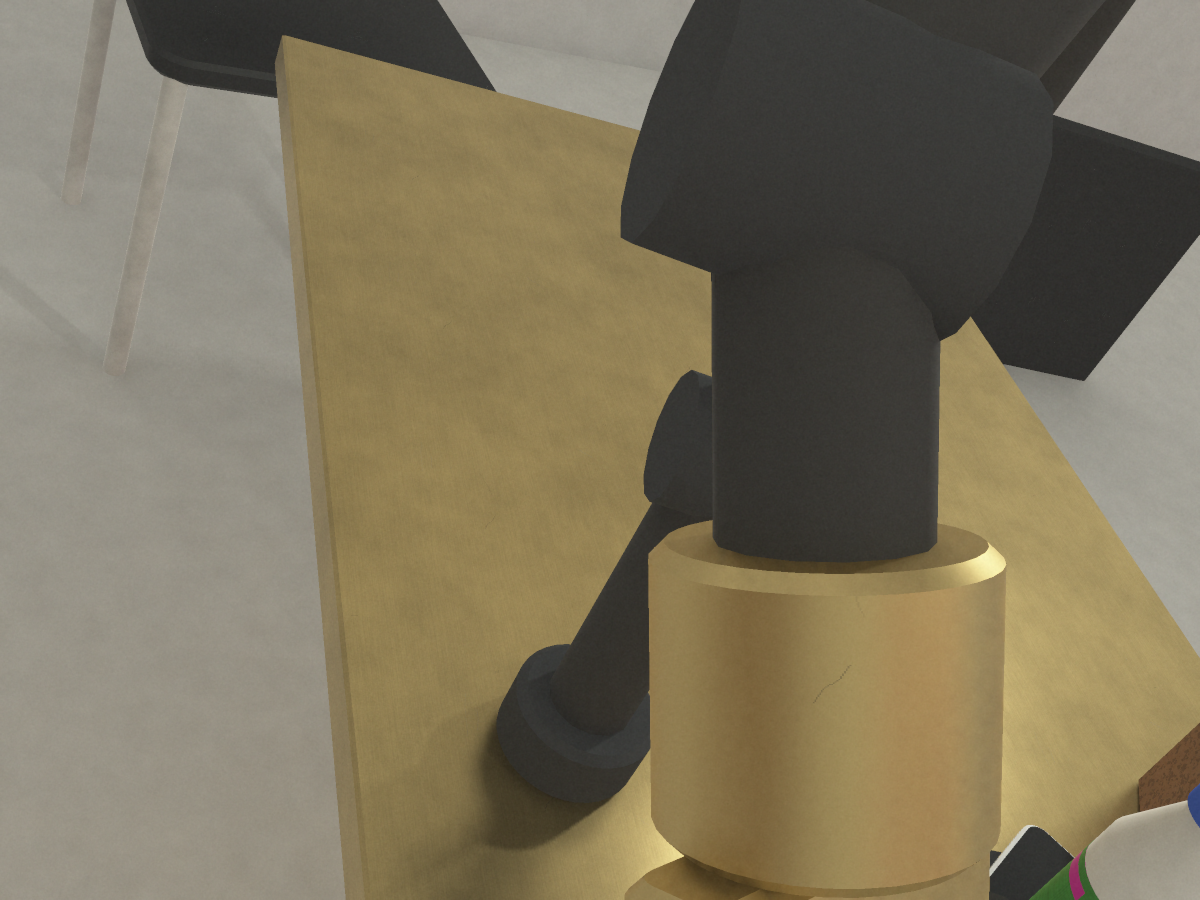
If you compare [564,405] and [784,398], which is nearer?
[784,398]

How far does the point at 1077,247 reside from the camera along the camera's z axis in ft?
8.448

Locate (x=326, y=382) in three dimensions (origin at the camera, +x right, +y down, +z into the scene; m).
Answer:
(-0.157, -0.039, 0.758)

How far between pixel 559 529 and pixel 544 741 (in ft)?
0.588

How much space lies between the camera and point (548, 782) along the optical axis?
593mm

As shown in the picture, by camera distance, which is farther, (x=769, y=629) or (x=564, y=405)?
(x=564, y=405)

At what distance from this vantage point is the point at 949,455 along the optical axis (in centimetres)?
97.2

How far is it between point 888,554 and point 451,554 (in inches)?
19.07

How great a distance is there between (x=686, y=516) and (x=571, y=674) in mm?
110

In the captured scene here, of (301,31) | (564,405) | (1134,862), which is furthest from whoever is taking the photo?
(301,31)

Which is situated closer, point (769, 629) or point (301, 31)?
point (769, 629)

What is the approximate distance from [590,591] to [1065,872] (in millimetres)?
272

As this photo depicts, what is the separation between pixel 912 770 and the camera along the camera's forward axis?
22.0 centimetres

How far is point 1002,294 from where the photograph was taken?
261.8 centimetres

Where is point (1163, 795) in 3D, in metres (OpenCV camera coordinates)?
(0.314, 0.193, 0.738)

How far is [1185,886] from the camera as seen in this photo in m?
0.526

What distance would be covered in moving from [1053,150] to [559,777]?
2.109m

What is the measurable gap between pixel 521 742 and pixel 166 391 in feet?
4.166

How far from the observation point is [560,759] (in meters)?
0.583

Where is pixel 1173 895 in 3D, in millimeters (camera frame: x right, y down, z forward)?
(229, 178, 527)

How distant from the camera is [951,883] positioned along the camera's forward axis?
26.2 centimetres

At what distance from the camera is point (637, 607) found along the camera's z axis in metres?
0.546

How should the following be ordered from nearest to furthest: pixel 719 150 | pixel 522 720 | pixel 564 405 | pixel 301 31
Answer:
pixel 719 150, pixel 522 720, pixel 564 405, pixel 301 31
